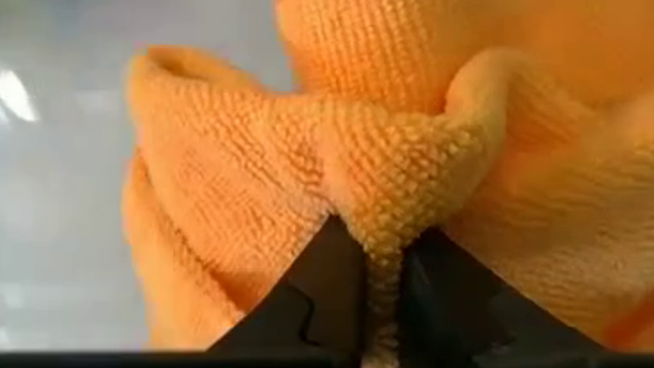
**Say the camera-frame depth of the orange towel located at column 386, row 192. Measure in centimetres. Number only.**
9.2

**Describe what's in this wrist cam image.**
A bunched-up orange terry-textured cloth is pinched between two dark gripper fingers, with a shiny grey surface behind it.

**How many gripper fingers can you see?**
Two

